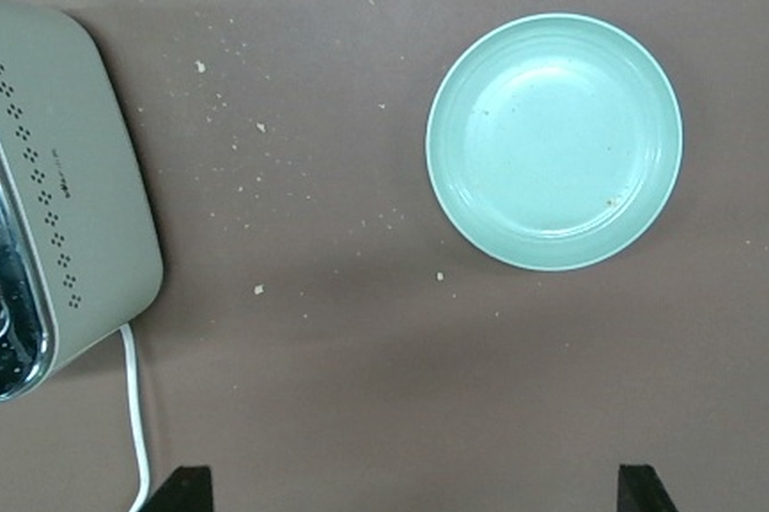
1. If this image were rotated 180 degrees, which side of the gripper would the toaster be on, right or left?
right
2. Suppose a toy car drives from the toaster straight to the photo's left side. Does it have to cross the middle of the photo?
no
